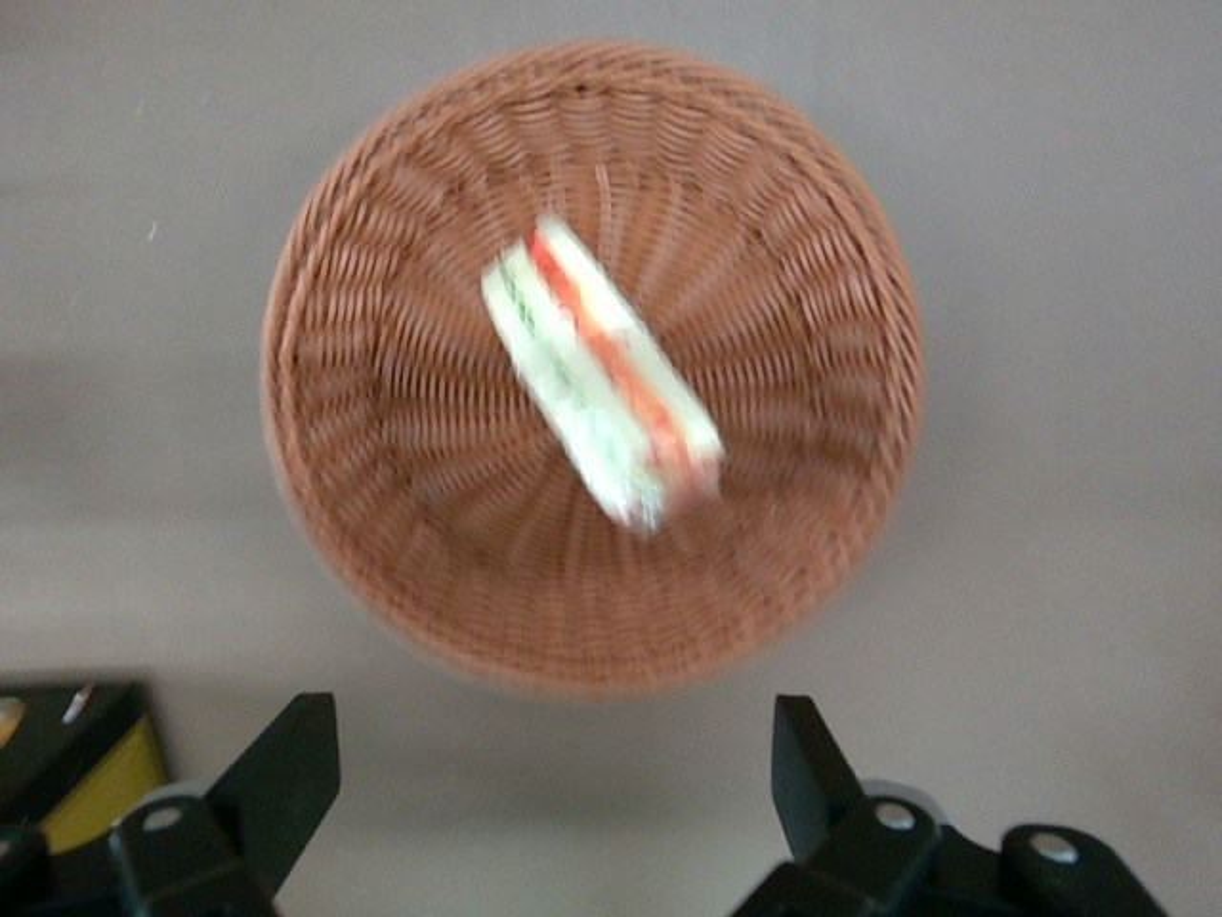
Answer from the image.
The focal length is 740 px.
If both were moved onto an empty tray, which would take up less of its surface, the basket located at (382, 516) or the sandwich located at (602, 373)?
Options: the basket | the sandwich
the sandwich

Standing equally far from each, which of the basket located at (382, 516) or the sandwich located at (602, 373) would call for the shorter focal length to fill the shot?
Options: the basket | the sandwich
the basket

